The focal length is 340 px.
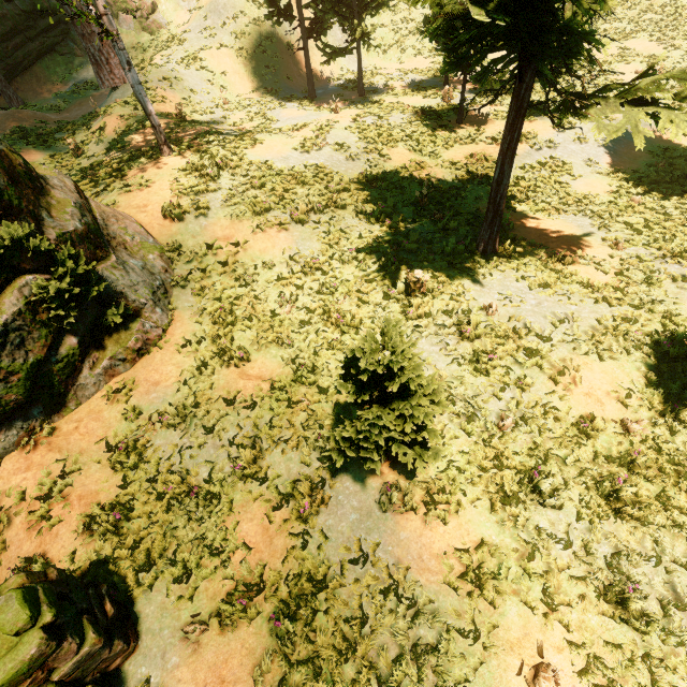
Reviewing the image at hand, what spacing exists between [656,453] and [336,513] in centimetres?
578

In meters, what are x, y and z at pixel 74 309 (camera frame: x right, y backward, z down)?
(-5.95, -7.60, -0.75)

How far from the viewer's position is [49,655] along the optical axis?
3955mm

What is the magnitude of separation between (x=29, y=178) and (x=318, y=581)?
33.2ft

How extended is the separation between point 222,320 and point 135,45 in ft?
105

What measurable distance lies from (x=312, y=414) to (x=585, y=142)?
18.0 m

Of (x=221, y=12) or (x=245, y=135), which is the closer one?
(x=245, y=135)

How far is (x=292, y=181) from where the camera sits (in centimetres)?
1274

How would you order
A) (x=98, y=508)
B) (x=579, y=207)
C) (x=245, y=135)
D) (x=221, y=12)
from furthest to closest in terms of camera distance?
(x=221, y=12) → (x=245, y=135) → (x=579, y=207) → (x=98, y=508)

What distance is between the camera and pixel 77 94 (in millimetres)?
24734

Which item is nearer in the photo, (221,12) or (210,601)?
(210,601)

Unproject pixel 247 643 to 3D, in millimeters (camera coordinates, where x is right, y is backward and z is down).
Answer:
(-1440, -5148, 4497)

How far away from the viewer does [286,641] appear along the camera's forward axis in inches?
195

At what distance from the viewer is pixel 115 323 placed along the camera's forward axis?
8750 mm

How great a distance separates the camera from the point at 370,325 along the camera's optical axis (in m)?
9.14

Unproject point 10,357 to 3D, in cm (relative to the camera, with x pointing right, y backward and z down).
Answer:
(-637, -657, 28)

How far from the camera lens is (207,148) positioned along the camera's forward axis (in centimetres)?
1361

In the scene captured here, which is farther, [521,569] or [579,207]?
[579,207]

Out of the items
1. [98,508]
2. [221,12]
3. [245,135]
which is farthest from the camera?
[221,12]

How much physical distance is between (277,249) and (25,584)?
916 centimetres

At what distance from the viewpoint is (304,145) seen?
14.2 meters

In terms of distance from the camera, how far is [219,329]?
9.44m

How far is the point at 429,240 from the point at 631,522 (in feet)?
28.2
